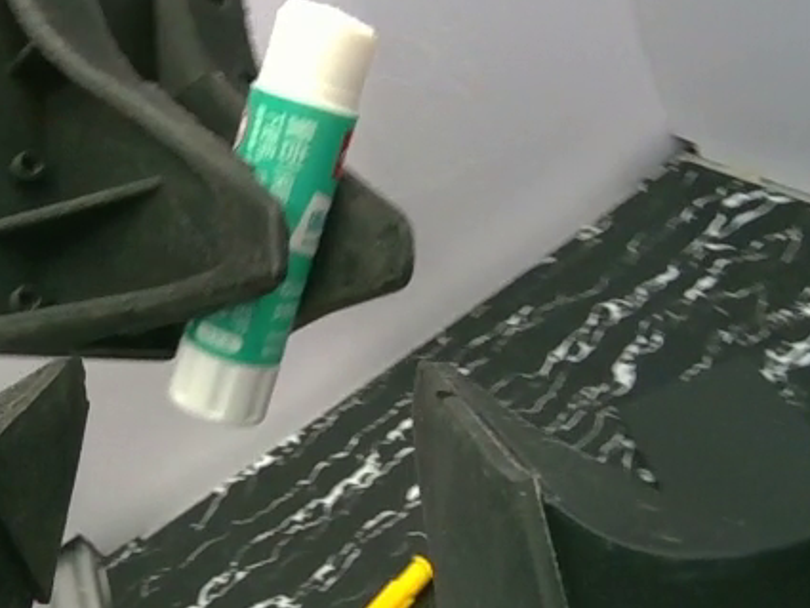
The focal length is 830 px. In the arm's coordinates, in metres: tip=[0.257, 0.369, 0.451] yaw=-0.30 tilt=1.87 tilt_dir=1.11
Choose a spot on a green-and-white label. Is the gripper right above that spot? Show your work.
Green-and-white label: at (294, 138)
Spot straight below the gripper: (243, 378)
Gap right in the image ≈ 0.027 m
Gap up in the image ≈ 0.012 m
Image right, in the arm's axes = (cos(yaw), sin(yaw)) = (cos(-0.30), sin(-0.30)) = (0.955, -0.296)
Image up, in the arm's axes = (-sin(yaw), cos(yaw)) = (0.296, 0.955)
Move = gap right × image right + gap up × image up = 0.027 × (0.955, -0.296) + 0.012 × (0.296, 0.955) = (0.029, 0.003) m
New position = tip + move = (0.257, 0.369) + (0.029, 0.003) = (0.286, 0.372) m
Length of the move = √(0.029² + 0.003²) = 0.029 m
Lined up (within 0.02 m)? 0.029 ≥ 0.02, so no
